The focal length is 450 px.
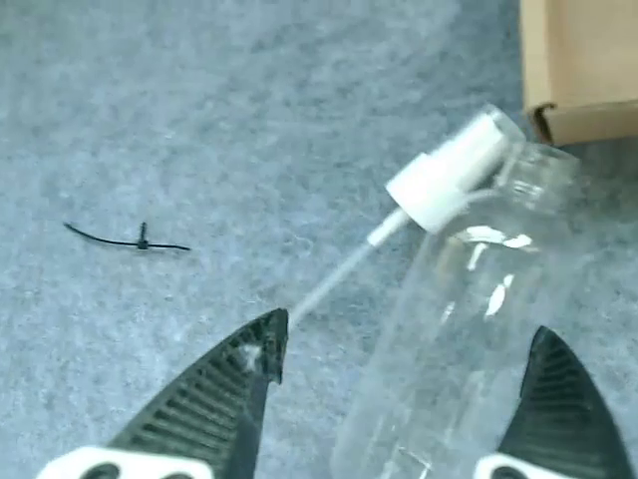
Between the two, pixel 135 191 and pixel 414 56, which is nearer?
pixel 414 56

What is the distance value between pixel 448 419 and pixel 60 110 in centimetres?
28.3

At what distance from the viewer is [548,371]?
0.097 m

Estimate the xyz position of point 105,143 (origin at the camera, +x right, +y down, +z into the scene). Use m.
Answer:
(-0.128, -0.055, 0.257)

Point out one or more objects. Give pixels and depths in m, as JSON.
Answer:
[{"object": "box", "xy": [578, 71], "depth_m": 0.136}, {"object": "bottle", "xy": [470, 329], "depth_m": 0.151}, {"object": "tabletop", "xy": [151, 99], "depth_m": 0.238}]

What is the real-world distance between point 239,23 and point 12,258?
22.9 centimetres

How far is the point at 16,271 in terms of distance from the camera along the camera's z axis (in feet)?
0.992

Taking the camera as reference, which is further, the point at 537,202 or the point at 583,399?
the point at 537,202

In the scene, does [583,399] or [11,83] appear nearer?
[583,399]

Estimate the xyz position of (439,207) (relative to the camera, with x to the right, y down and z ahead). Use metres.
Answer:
(0.033, -0.010, 0.138)

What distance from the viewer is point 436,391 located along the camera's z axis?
156mm

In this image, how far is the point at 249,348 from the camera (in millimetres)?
108

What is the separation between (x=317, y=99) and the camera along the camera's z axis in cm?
18.6

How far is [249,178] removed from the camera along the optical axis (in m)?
0.202

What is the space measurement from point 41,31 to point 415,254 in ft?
0.978

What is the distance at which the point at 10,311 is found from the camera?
30.5cm

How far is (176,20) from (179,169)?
0.077m

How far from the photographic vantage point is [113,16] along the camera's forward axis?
0.258 m
